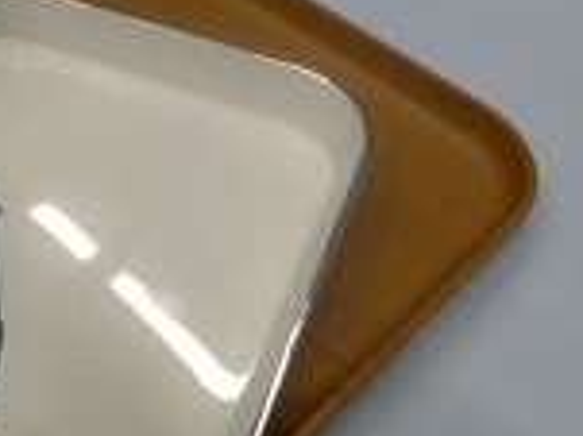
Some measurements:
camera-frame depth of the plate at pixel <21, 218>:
23.3 centimeters
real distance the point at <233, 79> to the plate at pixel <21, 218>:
8.3 centimeters
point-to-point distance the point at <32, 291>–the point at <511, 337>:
12.9 centimeters
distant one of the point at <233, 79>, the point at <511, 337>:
The point at <233, 79>
